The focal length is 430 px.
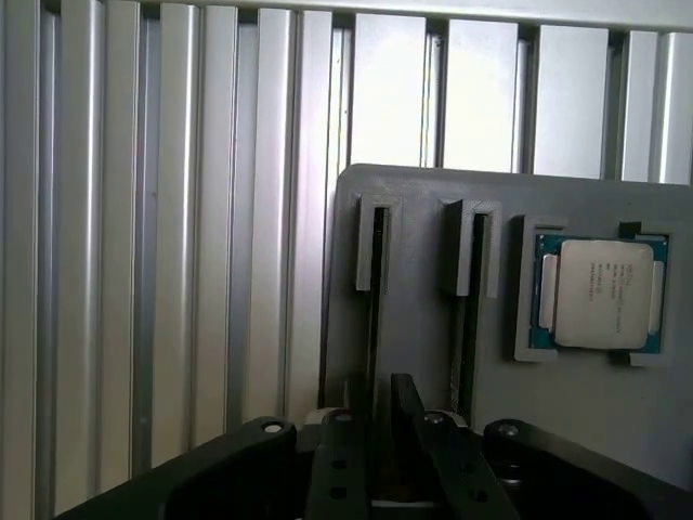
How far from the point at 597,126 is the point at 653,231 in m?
0.052

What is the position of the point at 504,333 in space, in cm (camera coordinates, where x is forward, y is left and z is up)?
(17.8, -6.6, -2.8)

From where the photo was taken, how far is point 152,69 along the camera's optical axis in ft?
0.595

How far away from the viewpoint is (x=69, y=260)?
17.8 cm

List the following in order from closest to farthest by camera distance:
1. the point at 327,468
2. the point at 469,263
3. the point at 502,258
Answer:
1. the point at 327,468
2. the point at 469,263
3. the point at 502,258

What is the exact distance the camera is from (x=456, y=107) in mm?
183

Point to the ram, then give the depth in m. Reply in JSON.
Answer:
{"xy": [376, 291], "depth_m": 0.163}

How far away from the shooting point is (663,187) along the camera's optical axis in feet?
0.589

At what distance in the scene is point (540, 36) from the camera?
183 mm

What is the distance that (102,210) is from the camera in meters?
0.179

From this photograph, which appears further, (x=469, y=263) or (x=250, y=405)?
(x=250, y=405)

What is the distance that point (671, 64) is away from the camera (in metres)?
0.186

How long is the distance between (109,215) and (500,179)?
0.165 m

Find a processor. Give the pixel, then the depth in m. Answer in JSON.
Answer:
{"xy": [602, 291], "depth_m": 0.164}

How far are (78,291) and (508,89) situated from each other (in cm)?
20.3

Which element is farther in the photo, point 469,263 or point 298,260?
point 298,260

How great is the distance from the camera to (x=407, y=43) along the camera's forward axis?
18.0 centimetres

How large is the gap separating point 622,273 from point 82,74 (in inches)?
9.19

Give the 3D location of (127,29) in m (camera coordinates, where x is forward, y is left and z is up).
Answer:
(0.177, 0.092, 0.099)
